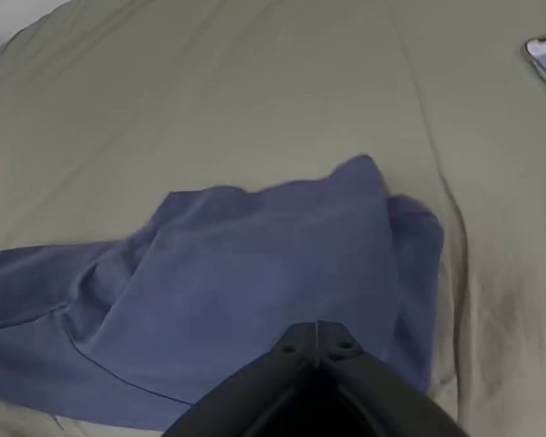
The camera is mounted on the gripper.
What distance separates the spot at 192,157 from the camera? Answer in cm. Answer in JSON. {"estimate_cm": 33}
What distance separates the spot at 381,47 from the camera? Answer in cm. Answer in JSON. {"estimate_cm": 33}
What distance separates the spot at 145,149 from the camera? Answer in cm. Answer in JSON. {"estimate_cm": 36}
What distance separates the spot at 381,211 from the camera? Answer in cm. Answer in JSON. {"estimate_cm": 24}
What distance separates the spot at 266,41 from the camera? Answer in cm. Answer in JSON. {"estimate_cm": 39}
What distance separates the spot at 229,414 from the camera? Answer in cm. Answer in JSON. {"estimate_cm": 7}
